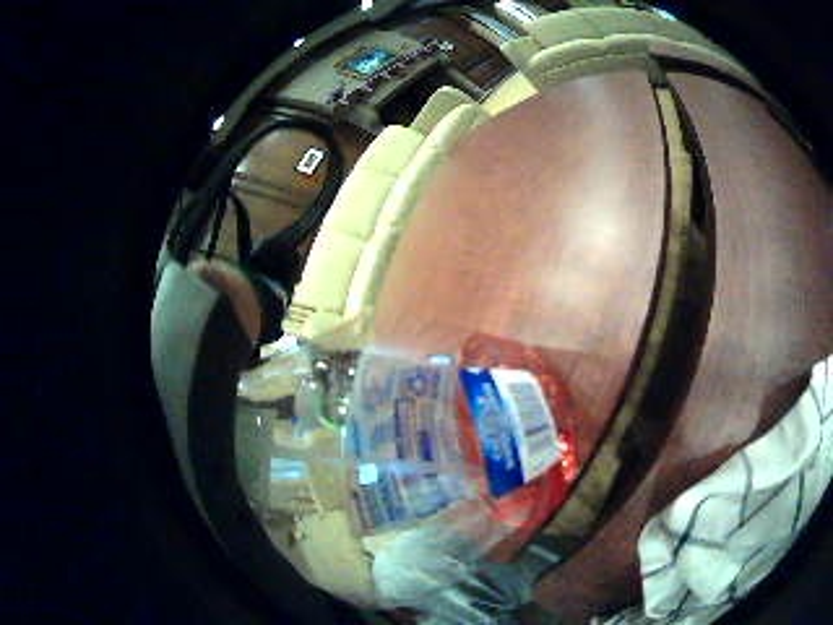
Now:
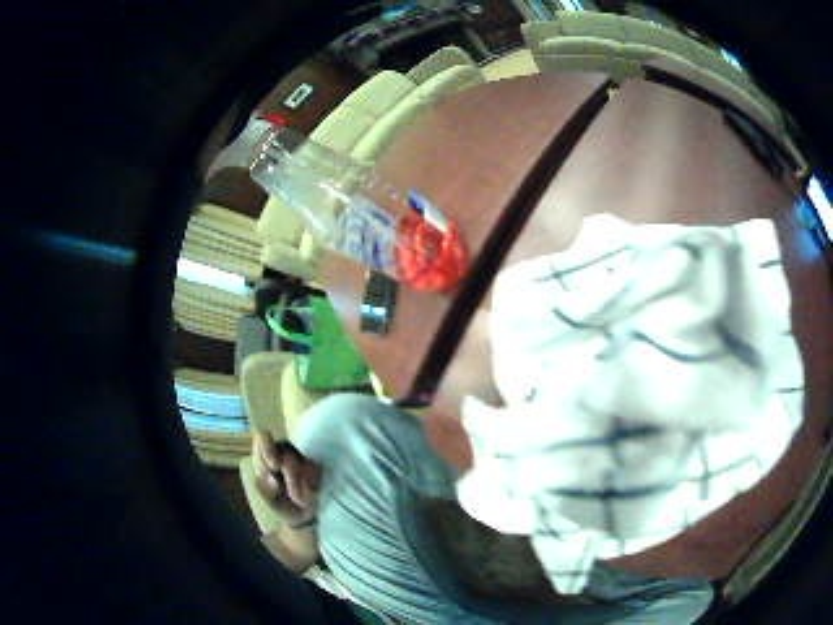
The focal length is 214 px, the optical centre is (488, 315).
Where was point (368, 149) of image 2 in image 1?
[395, 213]
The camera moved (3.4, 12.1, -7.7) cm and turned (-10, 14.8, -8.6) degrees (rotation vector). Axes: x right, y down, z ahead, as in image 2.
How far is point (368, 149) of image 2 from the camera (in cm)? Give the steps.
In image 1: (395, 213)
Lens distortion: too large to triangulate
Estimated depth ≈ 78.6 cm
